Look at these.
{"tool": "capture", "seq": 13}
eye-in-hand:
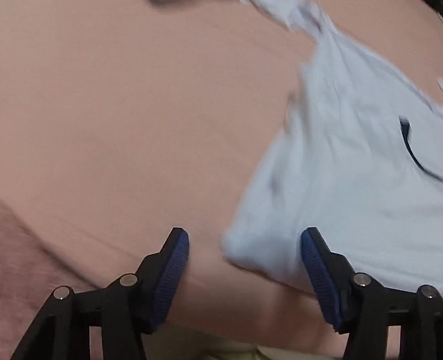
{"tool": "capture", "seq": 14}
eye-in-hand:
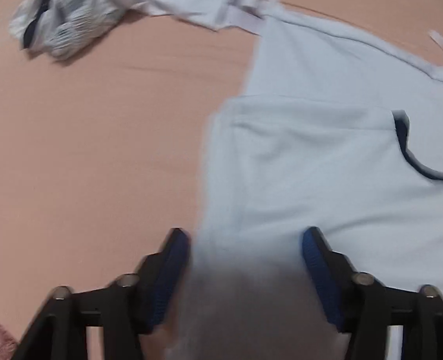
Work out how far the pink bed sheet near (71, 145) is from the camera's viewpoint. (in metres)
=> 0.175 m
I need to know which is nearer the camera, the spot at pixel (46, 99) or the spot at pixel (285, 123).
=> the spot at pixel (285, 123)
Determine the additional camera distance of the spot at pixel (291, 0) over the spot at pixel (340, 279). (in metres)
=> 0.161 m
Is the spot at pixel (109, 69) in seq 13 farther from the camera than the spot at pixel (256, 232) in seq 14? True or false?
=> true
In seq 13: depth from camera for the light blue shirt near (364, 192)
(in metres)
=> 0.172 m
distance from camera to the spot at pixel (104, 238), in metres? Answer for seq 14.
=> 0.153 m
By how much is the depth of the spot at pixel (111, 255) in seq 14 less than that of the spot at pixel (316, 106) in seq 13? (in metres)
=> 0.040 m
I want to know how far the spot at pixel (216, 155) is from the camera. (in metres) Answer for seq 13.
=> 0.162 m
